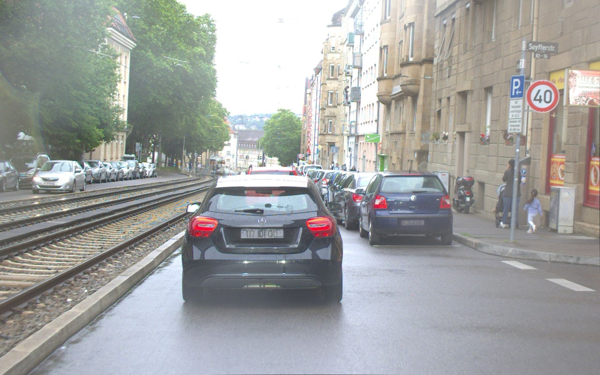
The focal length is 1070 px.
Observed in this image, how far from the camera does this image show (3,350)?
8.67 meters

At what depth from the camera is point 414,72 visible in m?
51.4

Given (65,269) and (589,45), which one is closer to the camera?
(65,269)

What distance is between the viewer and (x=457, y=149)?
40.6 meters

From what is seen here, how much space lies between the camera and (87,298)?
11911 mm

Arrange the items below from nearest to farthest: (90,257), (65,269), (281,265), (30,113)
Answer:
(281,265)
(65,269)
(90,257)
(30,113)

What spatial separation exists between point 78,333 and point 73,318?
344 mm

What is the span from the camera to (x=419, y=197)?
67.3 ft

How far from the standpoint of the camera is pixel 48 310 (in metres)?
11.1

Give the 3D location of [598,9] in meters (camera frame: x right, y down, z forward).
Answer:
(6.47, -3.72, 23.02)

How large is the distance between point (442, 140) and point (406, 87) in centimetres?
1502

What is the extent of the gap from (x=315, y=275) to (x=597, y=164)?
44.7 feet

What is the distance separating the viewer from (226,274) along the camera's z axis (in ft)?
36.1

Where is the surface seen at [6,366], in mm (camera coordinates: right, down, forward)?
(-2074, 1291, 7619)

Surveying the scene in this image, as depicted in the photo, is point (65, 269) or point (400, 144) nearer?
point (65, 269)

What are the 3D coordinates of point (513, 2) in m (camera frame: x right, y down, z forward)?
(6.41, -5.35, 31.79)

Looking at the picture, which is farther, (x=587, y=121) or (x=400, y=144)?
(x=400, y=144)

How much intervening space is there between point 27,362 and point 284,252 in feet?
13.1

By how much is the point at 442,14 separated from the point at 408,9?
1310cm

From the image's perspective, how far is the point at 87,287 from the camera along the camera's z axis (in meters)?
13.1

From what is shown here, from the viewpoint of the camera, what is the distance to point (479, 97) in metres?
36.1

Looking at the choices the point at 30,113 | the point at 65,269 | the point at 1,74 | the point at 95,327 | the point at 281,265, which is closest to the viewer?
the point at 95,327

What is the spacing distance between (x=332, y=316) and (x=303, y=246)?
787 mm
